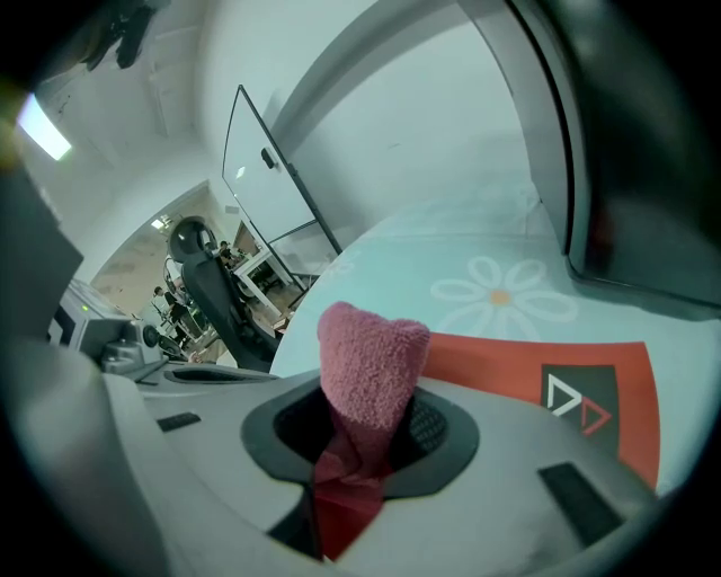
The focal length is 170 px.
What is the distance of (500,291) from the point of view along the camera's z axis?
0.510ft

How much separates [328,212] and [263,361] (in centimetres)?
104.4

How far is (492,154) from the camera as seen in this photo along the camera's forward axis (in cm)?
41.4

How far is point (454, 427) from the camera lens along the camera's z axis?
1.71 inches

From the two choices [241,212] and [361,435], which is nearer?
[361,435]

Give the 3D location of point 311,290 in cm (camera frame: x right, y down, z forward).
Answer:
(-12.0, 0.8, 38.7)

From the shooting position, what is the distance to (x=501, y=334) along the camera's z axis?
0.409ft

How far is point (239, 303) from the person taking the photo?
73.9 cm

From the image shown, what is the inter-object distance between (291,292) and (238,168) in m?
1.818

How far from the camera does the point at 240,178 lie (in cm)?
102.7

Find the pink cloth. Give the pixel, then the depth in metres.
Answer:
(373, 365), 0.063 metres

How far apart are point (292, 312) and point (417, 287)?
1.994 m

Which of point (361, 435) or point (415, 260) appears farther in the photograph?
point (415, 260)

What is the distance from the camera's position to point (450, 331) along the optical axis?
15.5 centimetres

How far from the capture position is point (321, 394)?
0.070 meters

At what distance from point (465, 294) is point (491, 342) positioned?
3.65 inches

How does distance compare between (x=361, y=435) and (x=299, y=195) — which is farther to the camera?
(x=299, y=195)

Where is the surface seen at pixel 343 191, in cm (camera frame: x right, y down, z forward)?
(-12.2, -59.1, 96.3)
